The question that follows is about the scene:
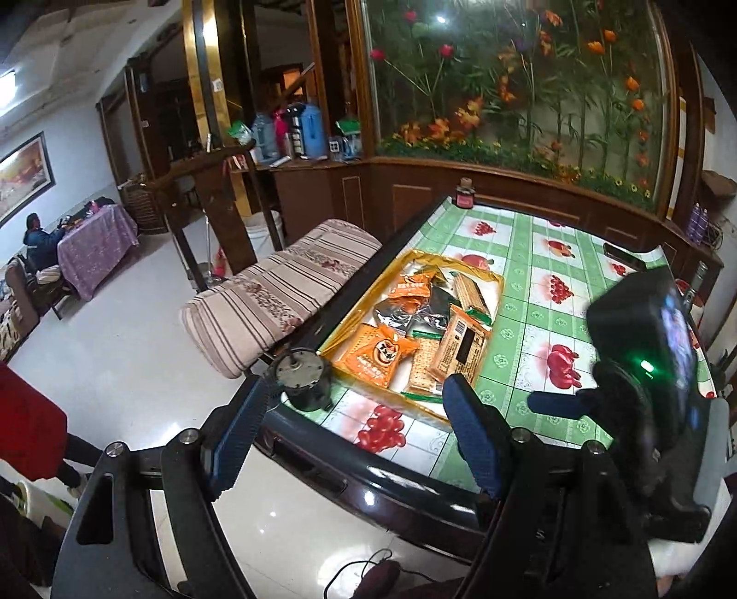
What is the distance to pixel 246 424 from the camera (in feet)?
0.290

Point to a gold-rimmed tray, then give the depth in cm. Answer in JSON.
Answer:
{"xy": [495, 281], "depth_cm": 45.2}

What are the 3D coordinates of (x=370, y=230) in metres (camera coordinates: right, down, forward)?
(0.099, -0.458, 1.778)

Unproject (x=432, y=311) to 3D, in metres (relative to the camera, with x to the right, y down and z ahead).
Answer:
(0.114, 0.013, 0.403)

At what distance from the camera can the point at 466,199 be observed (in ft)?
2.461

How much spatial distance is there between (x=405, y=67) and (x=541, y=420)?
5.315ft

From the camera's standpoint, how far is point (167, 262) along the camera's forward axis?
246.4 cm

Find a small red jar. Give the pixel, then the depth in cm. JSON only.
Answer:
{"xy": [464, 196], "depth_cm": 74.6}

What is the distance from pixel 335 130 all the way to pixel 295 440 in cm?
163.9

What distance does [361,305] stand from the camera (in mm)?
416

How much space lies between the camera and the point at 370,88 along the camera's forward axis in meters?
1.234

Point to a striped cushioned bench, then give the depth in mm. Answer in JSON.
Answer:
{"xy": [277, 295], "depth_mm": 821}

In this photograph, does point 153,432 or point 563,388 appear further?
point 153,432

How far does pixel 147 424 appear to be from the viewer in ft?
3.528

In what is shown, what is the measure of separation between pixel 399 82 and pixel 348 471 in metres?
1.662

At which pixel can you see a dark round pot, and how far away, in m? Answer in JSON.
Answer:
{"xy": [304, 378], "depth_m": 0.308}

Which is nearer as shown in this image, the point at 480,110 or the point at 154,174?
the point at 480,110

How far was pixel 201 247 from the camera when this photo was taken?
2536mm

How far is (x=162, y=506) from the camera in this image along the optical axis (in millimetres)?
736

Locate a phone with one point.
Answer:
(622, 258)

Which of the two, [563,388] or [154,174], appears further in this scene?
[154,174]

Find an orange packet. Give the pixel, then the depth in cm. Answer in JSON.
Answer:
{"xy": [378, 357], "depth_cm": 34.5}

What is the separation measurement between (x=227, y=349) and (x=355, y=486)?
0.535 m
